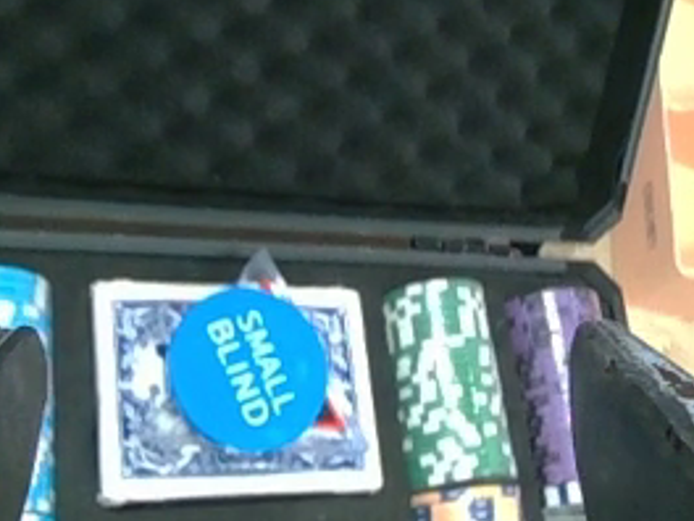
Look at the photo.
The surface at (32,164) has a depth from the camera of 36 cm.
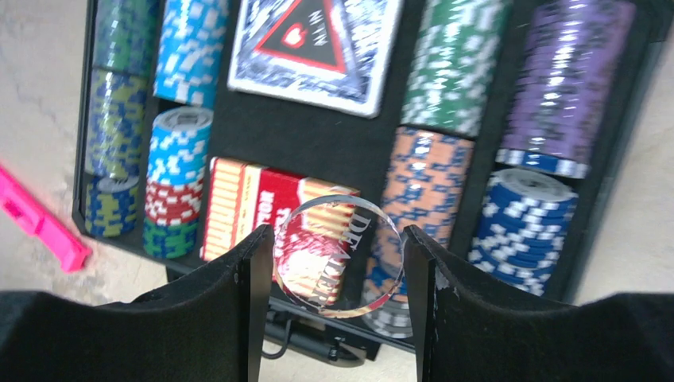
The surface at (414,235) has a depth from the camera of 13 cm.
